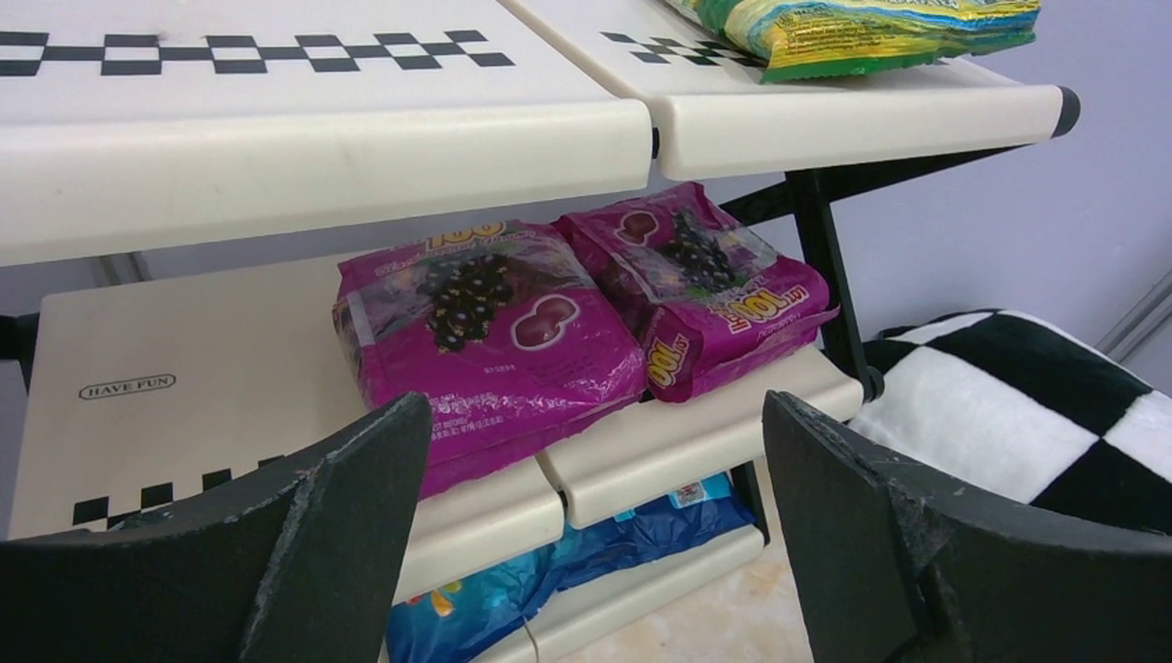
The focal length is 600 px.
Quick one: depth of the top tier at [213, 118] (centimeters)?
12.7
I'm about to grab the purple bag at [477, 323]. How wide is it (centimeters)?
12.9
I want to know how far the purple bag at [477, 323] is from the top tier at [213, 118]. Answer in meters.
0.181
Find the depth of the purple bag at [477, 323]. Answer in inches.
11.9
